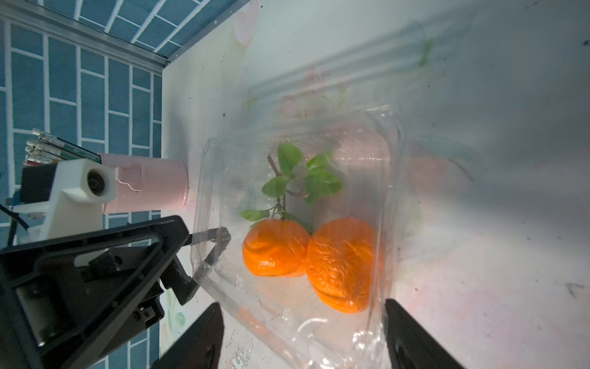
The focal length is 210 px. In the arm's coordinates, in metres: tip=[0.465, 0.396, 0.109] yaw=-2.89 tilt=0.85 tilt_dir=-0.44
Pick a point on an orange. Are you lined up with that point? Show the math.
Orange: at (343, 241)
Spot straight below the gripper: (348, 279)
Offset right in the image ≈ -0.007 m
Offset up in the image ≈ 0.019 m
Image right, in the arm's axes = (cos(yaw), sin(yaw)) = (cos(-2.89), sin(-2.89)) = (-0.969, -0.249)
Image up, in the arm's axes = (-sin(yaw), cos(yaw)) = (0.249, -0.969)
Move = offset right × image right + offset up × image up = -0.007 × (-0.969, -0.249) + 0.019 × (0.249, -0.969) = (0.012, -0.017) m
New position = tip + move = (0.465, 0.396) + (0.012, -0.017) = (0.477, 0.379) m
Length of the move = √(0.012² + (-0.017)²) = 0.021 m
Lined up (within 0.02 m)? 0.021 ≥ 0.02, so no
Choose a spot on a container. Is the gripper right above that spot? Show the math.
Container: at (152, 180)
Spot straight below the gripper: (348, 279)
Offset right in the image ≈ -0.344 m
Offset up in the image ≈ 0.073 m
Image right, in the arm's axes = (cos(yaw), sin(yaw)) = (cos(-2.89), sin(-2.89)) = (-0.969, -0.249)
Image up, in the arm's axes = (-sin(yaw), cos(yaw)) = (0.249, -0.969)
Move = offset right × image right + offset up × image up = -0.344 × (-0.969, -0.249) + 0.073 × (0.249, -0.969) = (0.352, 0.015) m
New position = tip + move = (0.465, 0.396) + (0.352, 0.015) = (0.817, 0.411) m
Length of the move = √(0.352² + 0.015²) = 0.352 m
Lined up (within 0.02 m)? 0.352 ≥ 0.02, so no
